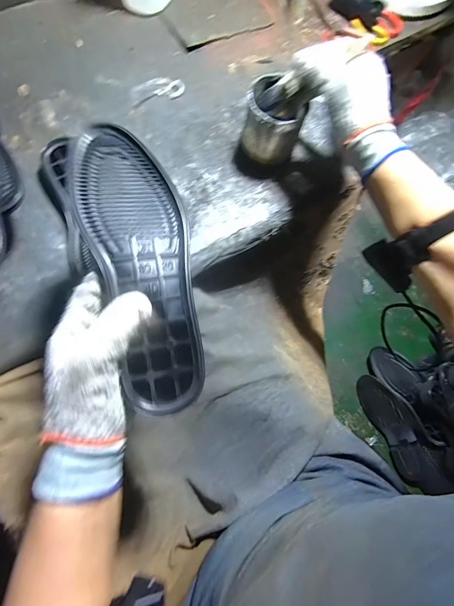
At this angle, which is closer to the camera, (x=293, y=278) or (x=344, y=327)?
(x=293, y=278)

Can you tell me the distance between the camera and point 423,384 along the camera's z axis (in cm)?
86.1

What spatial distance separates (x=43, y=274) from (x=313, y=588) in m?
0.446

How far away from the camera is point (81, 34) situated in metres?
0.555

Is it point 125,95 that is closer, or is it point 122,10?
point 125,95

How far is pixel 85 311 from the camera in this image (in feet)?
0.867

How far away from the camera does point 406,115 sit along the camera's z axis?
1065 mm

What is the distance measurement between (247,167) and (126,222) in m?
0.291

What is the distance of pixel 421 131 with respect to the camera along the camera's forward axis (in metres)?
1.056

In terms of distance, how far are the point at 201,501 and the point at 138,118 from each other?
1.962ft

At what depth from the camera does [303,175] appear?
0.506 m

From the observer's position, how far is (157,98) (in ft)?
1.731

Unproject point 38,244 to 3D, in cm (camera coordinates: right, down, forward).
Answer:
(-26.5, -8.2, 44.0)

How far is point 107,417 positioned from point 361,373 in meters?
0.894

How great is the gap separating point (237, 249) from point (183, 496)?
37.0 centimetres

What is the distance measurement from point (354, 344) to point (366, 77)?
78.2 cm

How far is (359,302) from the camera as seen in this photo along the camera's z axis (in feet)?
3.315

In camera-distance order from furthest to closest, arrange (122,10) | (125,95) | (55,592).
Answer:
(122,10), (125,95), (55,592)

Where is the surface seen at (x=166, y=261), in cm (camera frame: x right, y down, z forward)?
(-5.4, -3.7, 28.0)

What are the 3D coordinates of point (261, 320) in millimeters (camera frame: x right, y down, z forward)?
(63, 32, 577)

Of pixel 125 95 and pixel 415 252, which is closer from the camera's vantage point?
pixel 415 252

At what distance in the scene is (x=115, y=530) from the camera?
10.30 inches

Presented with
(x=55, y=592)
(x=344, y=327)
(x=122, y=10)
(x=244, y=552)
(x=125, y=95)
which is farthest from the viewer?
(x=344, y=327)
